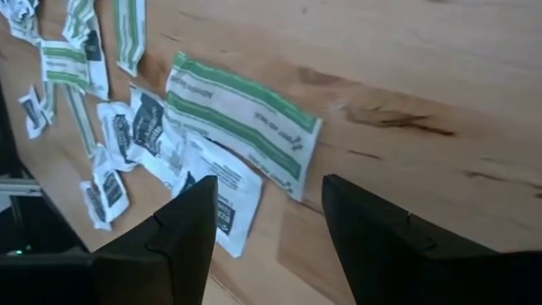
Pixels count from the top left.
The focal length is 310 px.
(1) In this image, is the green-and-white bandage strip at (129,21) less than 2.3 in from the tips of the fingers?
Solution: no
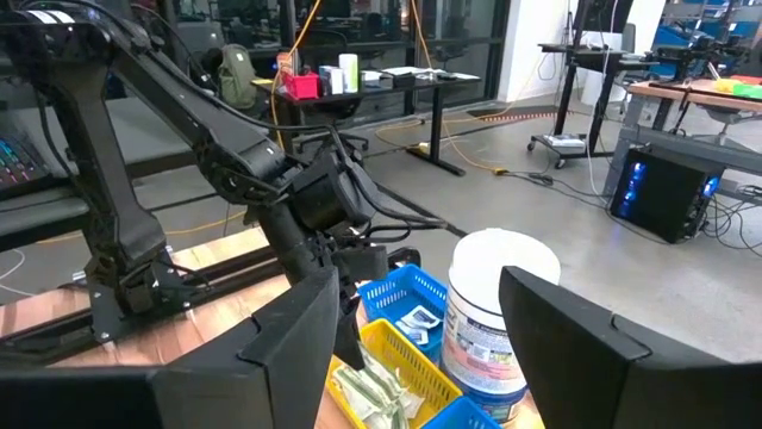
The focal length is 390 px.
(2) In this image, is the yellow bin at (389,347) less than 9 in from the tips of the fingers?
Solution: no
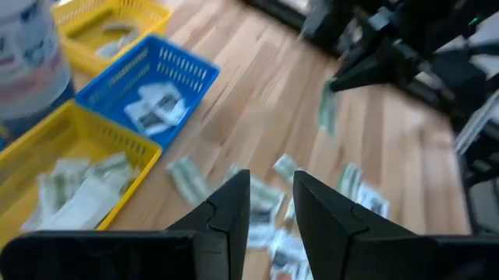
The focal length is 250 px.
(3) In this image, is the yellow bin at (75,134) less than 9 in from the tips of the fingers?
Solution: no
